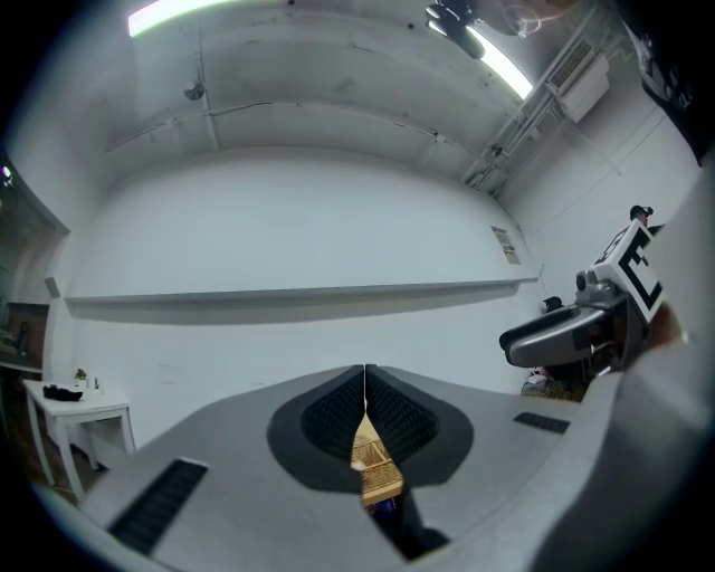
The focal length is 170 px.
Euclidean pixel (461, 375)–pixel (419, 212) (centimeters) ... 162
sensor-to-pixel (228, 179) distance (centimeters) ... 122
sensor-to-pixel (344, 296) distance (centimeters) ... 125
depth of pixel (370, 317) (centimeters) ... 123
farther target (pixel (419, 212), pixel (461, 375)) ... pixel (419, 212)
